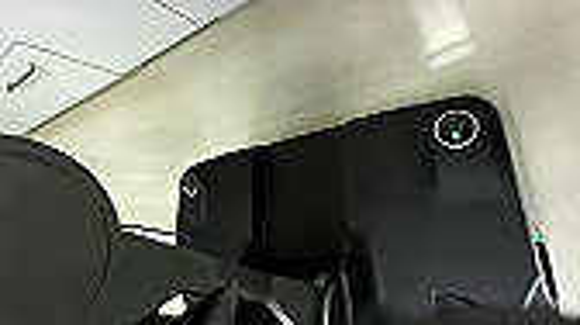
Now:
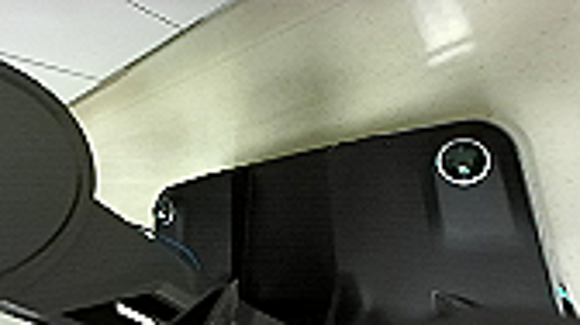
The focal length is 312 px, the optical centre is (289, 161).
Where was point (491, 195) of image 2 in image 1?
[478, 155]
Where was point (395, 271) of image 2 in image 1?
[398, 223]
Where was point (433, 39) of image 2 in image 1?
[432, 35]
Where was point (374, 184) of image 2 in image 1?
[381, 152]
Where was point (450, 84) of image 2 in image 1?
[447, 75]
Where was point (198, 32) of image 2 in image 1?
[214, 30]
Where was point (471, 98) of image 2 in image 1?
[466, 87]
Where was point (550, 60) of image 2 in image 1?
[535, 53]
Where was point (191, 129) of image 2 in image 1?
[206, 120]
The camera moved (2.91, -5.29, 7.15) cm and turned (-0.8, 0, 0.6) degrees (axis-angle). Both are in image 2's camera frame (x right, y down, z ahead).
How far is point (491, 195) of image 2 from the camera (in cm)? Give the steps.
Match in image 1: (478, 155)
Lens distortion: small
Without the rotation = (478, 155) rotated by (0.8, 0, -0.6) degrees = (478, 149)
Parallax in y = 149 - 195 = -46 px
Pixels from centre = 149 - 161 = -12 px
Depth = (focal length · move down - pixels from centre · move ahead) / parallax = (312 · (-5.29) - (-12) · 7.15) / (-46) = (-1650.48 - (-85.8)) / (-46) = -1564.68 / (-46) = 34.0 cm
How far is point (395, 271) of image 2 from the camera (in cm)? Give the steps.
Match in image 1: (398, 223)
Lens distortion: small
Without the rotation = (398, 223) rotated by (0.8, 0, -0.6) degrees = (398, 217)
Parallax in y = 217 - 271 = -54 px
Pixels from centre = 217 - 161 = 56 px
Depth = (focal length · move down - pixels from centre · move ahead) / parallax = (312 · (-5.29) - 56 · 7.15) / (-54) = (-1650.48 - 400.4) / (-54) = -2050.88 / (-54) = 38.0 cm
